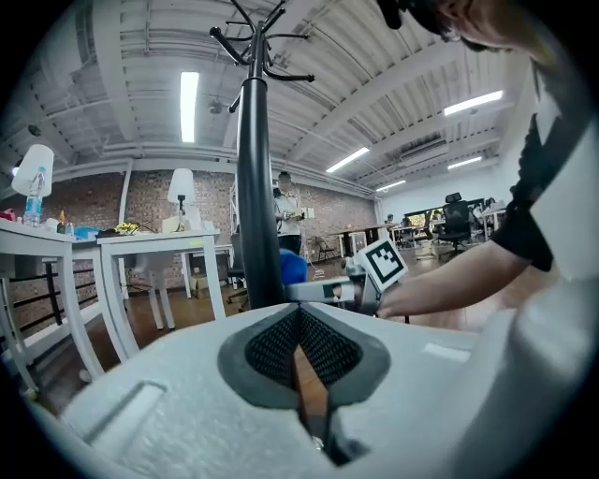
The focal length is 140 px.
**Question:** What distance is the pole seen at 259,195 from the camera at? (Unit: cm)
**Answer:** Around 17.0 cm

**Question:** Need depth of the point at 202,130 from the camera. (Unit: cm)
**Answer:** Around 206.6 cm

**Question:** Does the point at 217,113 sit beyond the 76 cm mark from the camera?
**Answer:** Yep

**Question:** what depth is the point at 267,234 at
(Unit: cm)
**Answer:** Around 17.2 cm

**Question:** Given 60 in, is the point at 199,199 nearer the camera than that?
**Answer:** Nope

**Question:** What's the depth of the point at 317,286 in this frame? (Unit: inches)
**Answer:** Around 7.8 in

